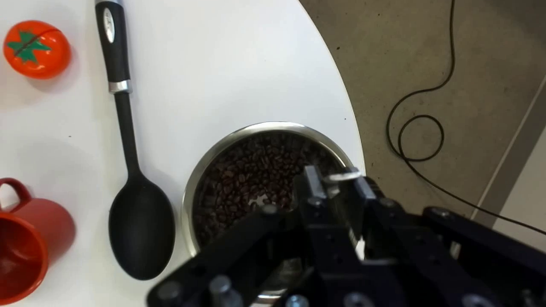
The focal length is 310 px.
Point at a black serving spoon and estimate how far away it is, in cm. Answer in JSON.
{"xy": [140, 226], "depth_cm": 35.3}
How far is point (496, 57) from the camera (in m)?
1.294
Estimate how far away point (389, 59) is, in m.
1.229
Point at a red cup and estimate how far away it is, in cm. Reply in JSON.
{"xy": [53, 226], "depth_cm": 32.3}
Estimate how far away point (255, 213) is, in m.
0.119
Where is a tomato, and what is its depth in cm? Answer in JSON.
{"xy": [36, 49], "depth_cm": 31.1}
